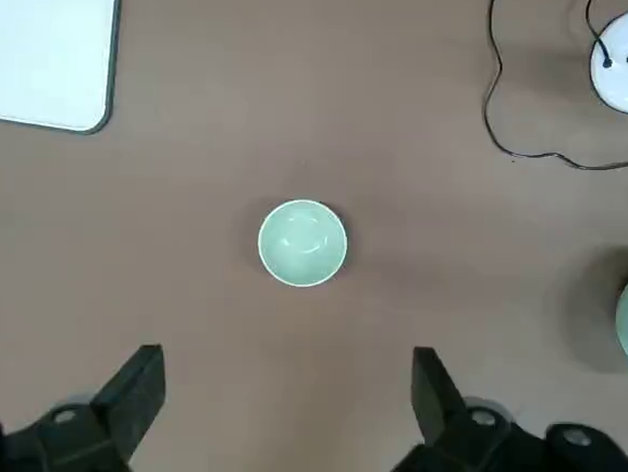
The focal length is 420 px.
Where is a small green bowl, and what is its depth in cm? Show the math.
Position in the image: (303, 238)
Edge pixels: (258, 243), (346, 243)
Span in pixels = 346 - 258 = 88 px
Real span ≈ 12.6 cm
Depth = focal length · real span / span in pixels = 420 · 12.6 / 88 = 60.1 cm
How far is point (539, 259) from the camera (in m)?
0.628
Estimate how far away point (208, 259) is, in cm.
63.5
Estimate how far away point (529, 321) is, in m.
0.641
